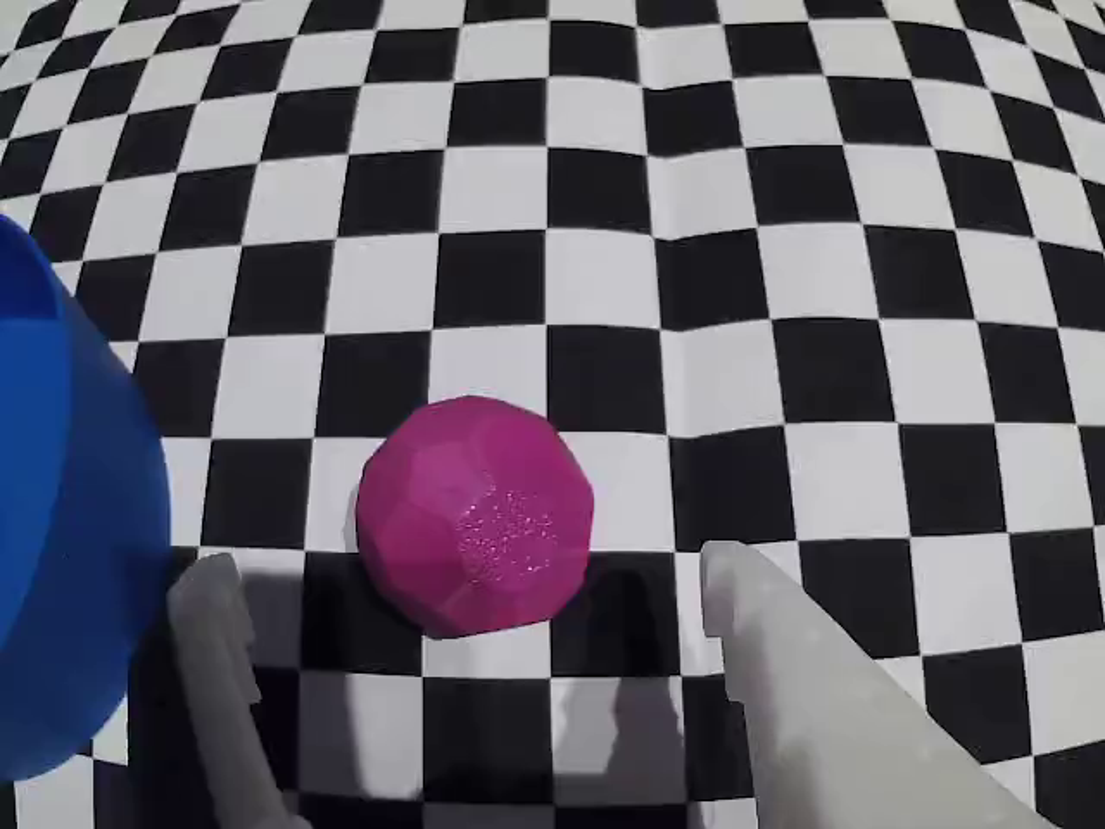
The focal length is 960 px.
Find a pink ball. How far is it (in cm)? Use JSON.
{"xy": [477, 515], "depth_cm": 11.7}
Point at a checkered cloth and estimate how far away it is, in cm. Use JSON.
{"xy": [829, 259], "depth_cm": 16.9}
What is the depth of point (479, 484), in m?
0.12
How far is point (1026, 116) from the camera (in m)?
0.19
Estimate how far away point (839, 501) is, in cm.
15.0
